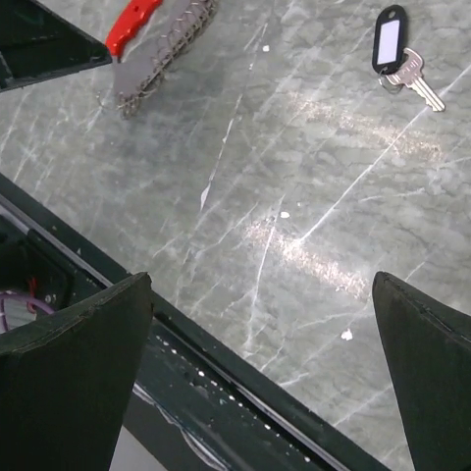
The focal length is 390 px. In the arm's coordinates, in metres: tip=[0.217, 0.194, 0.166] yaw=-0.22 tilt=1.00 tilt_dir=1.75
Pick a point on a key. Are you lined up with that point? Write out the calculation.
Key: at (415, 82)
Spot straight below the gripper: (380, 262)
Offset right in the picture ≈ 0.027 m
Offset up in the picture ≈ 0.125 m
Picture right, in the arm's axes = (cos(yaw), sin(yaw)) = (cos(-0.22), sin(-0.22)) = (0.976, -0.218)
Picture up, in the arm's axes = (-sin(yaw), cos(yaw)) = (0.218, 0.976)
Move = offset right · picture right + offset up · picture up = 0.027 · (0.976, -0.218) + 0.125 · (0.218, 0.976) = (0.054, 0.116) m
Goal = tip + move = (0.217, 0.194) + (0.054, 0.116) = (0.271, 0.310) m
Distance to move = √(0.054² + 0.116²) = 0.128 m
Lined up (within 0.02 m)? 0.128 ≥ 0.02, so no
